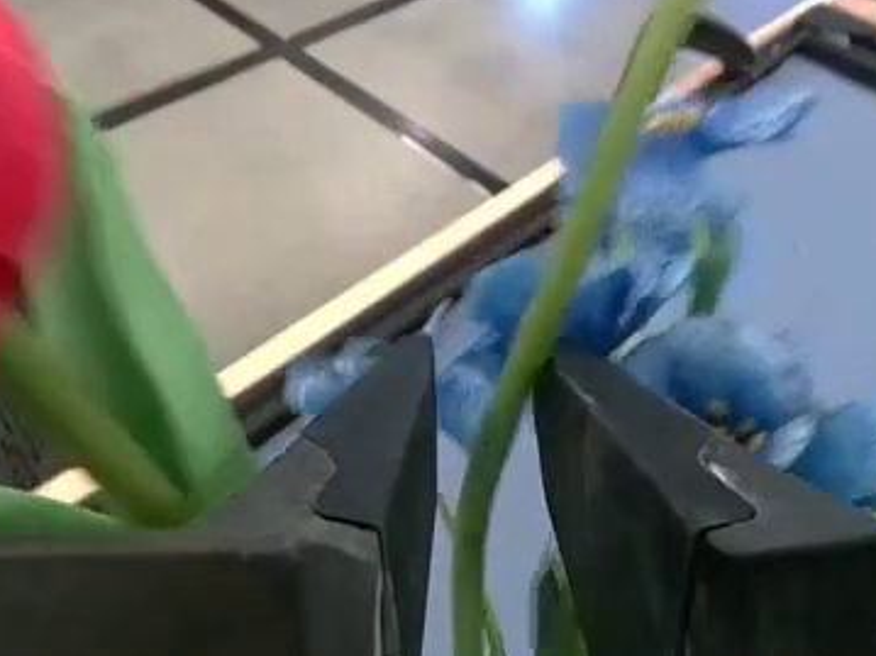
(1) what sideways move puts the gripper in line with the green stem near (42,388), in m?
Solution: 0.051 meters left
